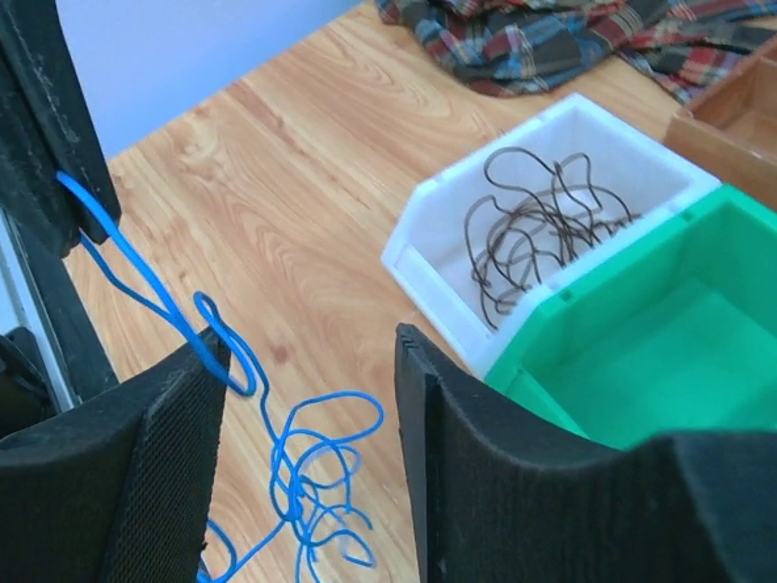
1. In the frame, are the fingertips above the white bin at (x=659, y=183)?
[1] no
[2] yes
[1] no
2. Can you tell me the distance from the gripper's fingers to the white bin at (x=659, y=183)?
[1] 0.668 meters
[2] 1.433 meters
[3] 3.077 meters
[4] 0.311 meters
[4] 0.311 meters
